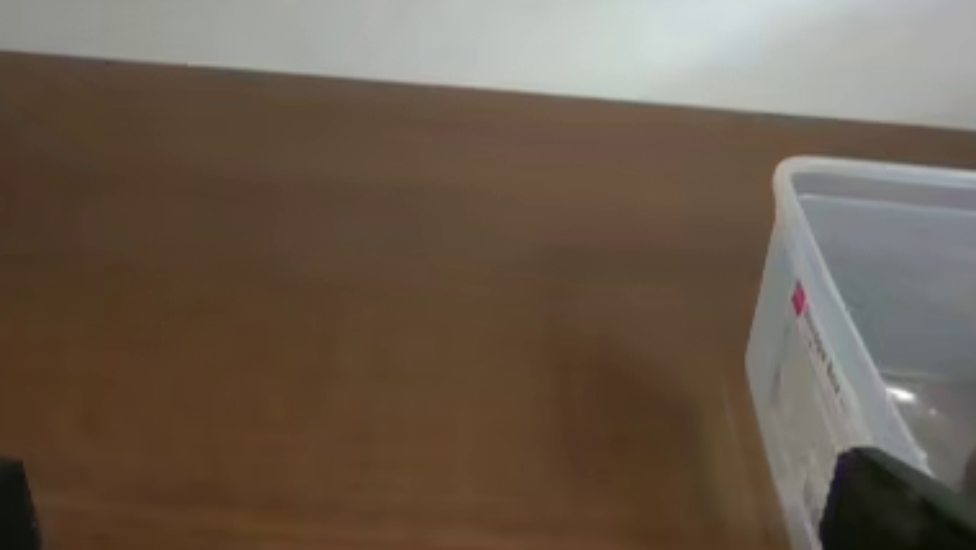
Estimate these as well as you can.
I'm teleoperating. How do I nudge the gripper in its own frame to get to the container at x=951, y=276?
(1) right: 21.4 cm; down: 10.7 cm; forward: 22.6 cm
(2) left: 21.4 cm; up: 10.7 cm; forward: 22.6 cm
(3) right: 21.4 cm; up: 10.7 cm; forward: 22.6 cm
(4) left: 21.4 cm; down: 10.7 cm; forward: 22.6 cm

1

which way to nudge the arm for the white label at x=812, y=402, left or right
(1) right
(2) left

1

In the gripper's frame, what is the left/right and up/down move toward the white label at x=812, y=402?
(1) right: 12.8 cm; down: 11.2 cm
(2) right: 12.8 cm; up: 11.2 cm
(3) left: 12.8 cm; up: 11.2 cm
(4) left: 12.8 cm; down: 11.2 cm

1

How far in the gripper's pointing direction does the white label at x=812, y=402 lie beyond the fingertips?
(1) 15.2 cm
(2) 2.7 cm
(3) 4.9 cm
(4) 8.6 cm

1

